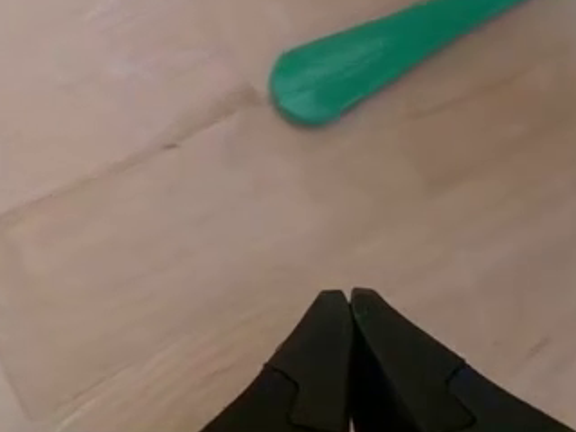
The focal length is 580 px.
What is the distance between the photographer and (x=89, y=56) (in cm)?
14.8

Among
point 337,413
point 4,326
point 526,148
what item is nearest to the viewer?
point 337,413

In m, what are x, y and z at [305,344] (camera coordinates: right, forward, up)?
(0.002, 0.080, -0.018)

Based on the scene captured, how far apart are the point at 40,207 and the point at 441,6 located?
11.9cm

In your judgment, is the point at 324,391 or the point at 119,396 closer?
the point at 324,391

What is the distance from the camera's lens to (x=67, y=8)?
14.8 centimetres

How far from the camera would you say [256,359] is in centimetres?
14.4

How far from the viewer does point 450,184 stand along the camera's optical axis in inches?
6.24

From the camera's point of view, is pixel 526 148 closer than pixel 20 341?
No

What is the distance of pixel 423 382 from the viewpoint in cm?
6.9

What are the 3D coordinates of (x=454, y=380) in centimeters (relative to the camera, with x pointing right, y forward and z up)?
(2.0, 7.0, -2.0)

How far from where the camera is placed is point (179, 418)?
139 millimetres

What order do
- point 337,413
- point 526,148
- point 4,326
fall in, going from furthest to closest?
point 526,148, point 4,326, point 337,413

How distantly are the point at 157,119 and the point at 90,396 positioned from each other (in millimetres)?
69

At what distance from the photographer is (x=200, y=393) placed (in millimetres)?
141

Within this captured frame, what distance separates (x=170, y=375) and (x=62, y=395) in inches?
0.99

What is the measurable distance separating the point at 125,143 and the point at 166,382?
0.060m

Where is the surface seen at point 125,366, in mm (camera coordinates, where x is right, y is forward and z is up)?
(-39, 139, -36)

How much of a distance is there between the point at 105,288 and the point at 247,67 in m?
0.067

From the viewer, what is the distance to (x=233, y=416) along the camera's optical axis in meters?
0.061

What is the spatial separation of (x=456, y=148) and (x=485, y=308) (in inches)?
1.73

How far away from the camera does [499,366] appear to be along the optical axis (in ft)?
0.503

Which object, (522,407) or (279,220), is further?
(279,220)
